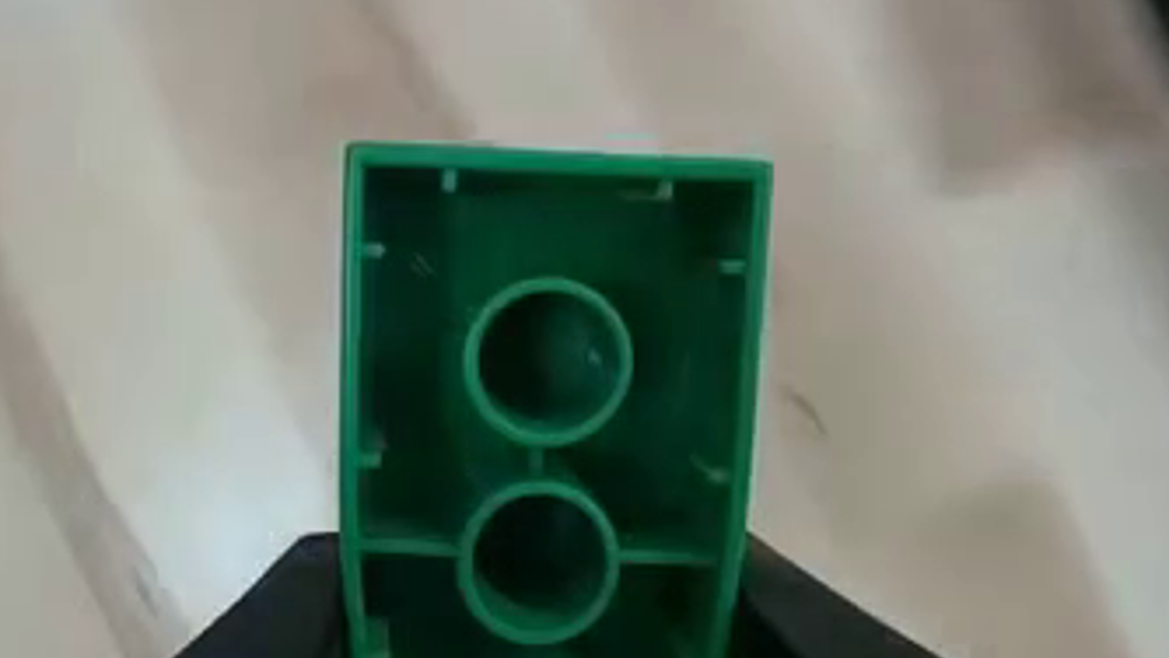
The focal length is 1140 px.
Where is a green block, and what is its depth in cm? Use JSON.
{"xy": [474, 474], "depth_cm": 9.9}
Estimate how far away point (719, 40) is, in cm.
22.7
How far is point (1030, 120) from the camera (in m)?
0.221
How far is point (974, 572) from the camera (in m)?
0.222
